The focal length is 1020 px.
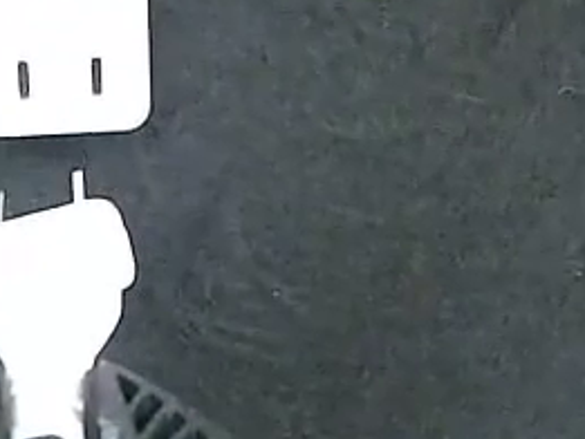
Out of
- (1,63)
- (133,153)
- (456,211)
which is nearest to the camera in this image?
(1,63)

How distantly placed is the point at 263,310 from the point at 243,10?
6.3 cm

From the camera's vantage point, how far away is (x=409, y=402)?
0.23 meters

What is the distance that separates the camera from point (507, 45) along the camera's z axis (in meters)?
0.21

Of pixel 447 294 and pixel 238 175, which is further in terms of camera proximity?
pixel 447 294

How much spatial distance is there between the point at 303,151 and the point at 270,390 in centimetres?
5.4

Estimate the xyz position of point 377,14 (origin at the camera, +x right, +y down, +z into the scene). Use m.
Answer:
(0.015, -0.038, 0.198)

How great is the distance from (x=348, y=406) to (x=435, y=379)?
2.0 centimetres

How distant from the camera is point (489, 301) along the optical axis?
0.23 m

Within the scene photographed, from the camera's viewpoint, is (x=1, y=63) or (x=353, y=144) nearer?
(x=1, y=63)

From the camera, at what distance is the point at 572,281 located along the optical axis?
234 millimetres

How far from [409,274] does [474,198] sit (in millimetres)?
20

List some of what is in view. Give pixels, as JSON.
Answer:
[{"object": "white two-prong plug", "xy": [45, 276]}]

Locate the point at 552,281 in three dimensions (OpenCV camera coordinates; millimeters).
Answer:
(55, 14, 233)

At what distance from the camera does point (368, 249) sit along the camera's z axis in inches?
8.52

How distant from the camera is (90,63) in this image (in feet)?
0.55

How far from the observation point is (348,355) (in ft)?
0.74

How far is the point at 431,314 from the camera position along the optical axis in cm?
22.7
